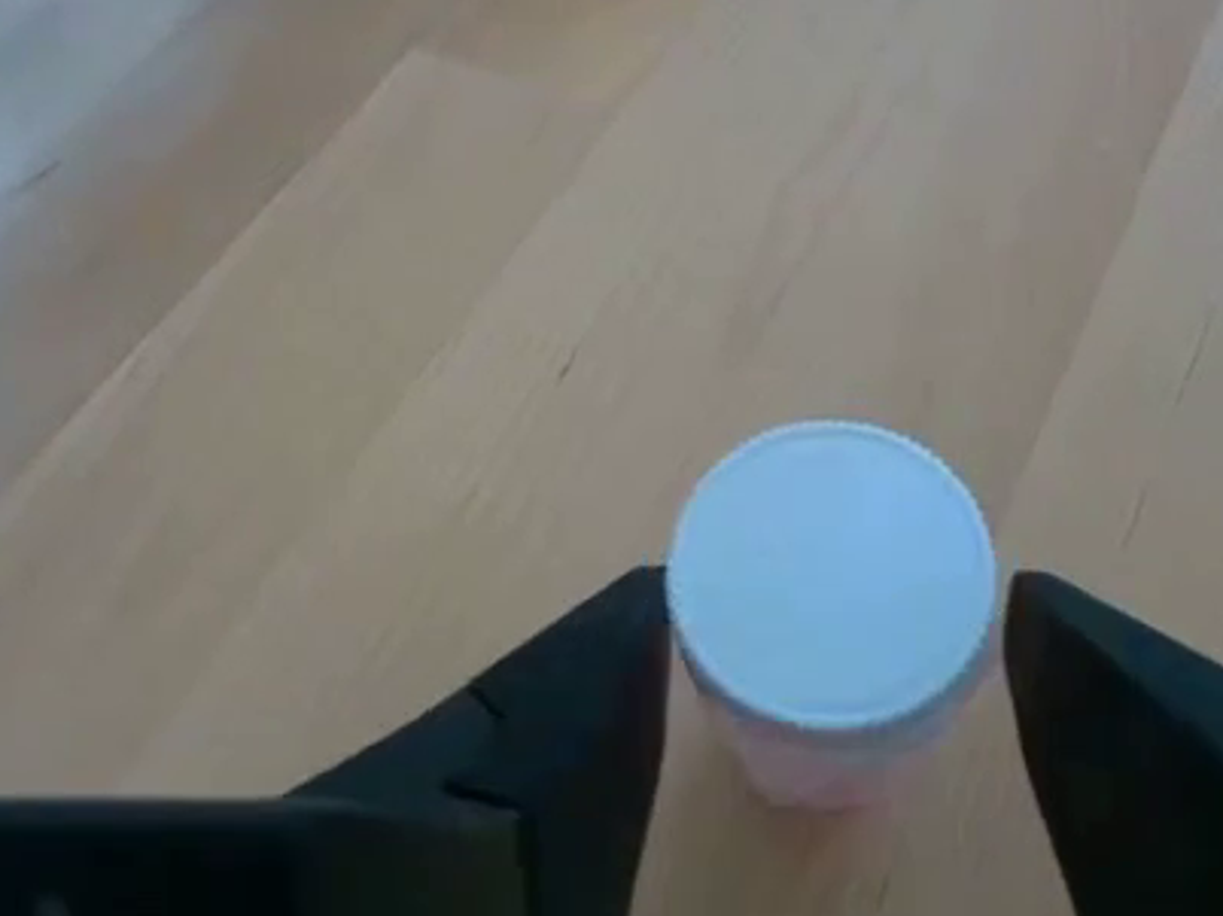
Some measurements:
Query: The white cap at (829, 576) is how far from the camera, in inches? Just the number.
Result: 3.1
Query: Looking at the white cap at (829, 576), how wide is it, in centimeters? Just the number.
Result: 2.6
